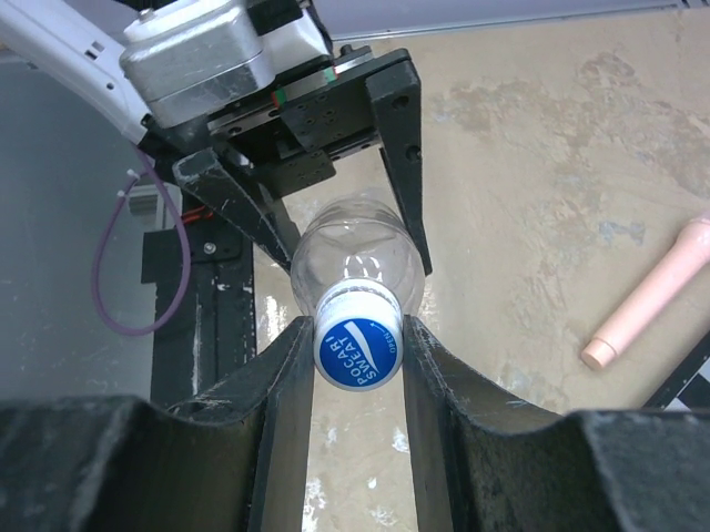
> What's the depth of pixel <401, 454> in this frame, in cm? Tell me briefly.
About 43.0 centimetres.
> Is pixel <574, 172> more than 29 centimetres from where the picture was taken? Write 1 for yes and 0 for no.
1
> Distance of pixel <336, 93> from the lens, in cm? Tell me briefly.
Maybe 18.6 centimetres.
